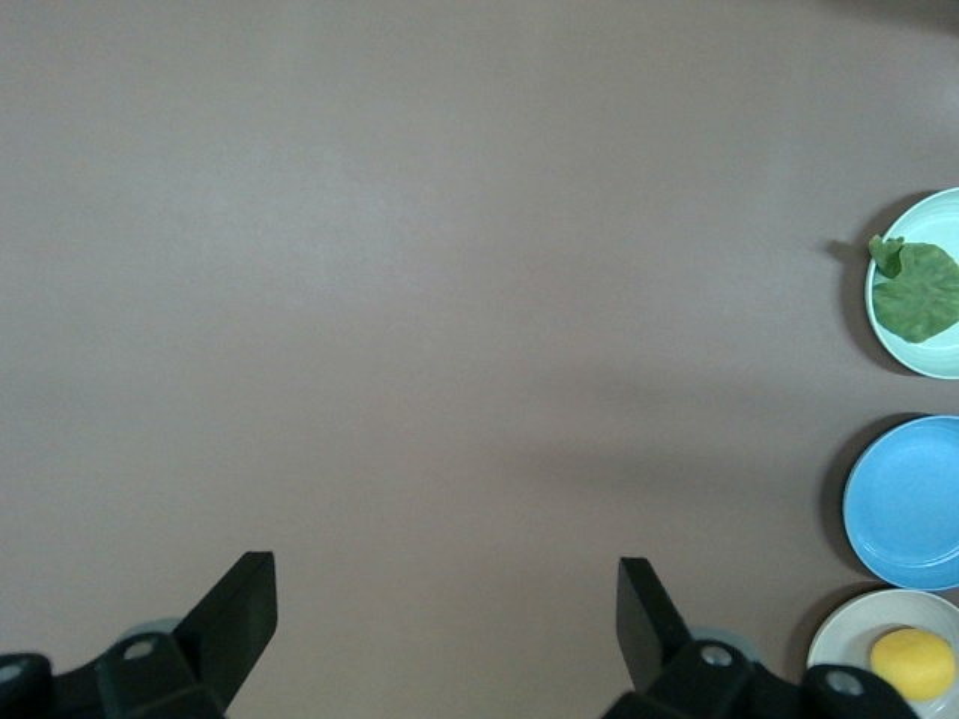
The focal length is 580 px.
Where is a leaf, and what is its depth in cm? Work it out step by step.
Location: (917, 303)
Opposite edges: (915, 243), (915, 342)
Apparent size = 342 - 243 = 99 px
True size ≈ 10.5 cm
Distance from the camera = focal length · true size / apparent size = 580 · 10.5 / 99 = 61.5 cm
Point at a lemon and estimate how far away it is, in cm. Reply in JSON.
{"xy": [910, 658], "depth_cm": 62.8}
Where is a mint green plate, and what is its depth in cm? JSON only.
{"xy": [931, 220], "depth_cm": 60.1}
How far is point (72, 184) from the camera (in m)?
0.60
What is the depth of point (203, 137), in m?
0.60
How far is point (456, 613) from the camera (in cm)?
66.0
